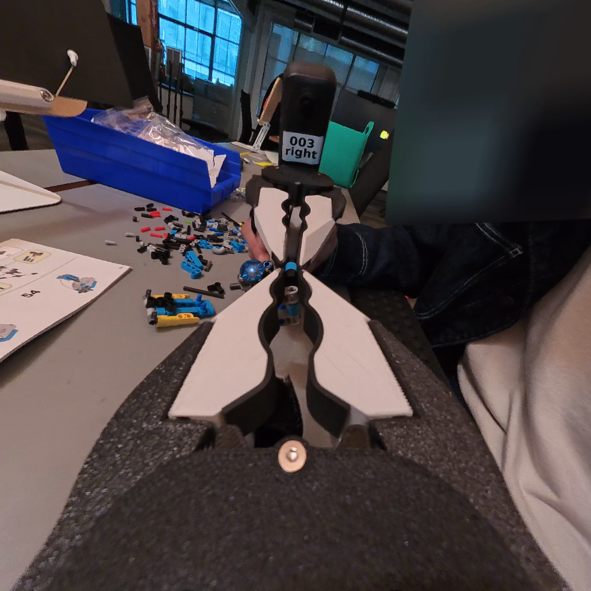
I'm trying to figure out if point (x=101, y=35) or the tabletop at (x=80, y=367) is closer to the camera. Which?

tabletop at (x=80, y=367)

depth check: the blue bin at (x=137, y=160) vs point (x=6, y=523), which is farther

blue bin at (x=137, y=160)

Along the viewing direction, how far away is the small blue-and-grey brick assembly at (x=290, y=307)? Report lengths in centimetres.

14.4

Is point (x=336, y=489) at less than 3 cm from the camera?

No

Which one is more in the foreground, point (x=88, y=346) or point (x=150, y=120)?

point (x=88, y=346)

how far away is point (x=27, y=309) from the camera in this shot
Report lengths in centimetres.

20.7

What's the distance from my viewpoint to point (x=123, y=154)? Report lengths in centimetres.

43.1

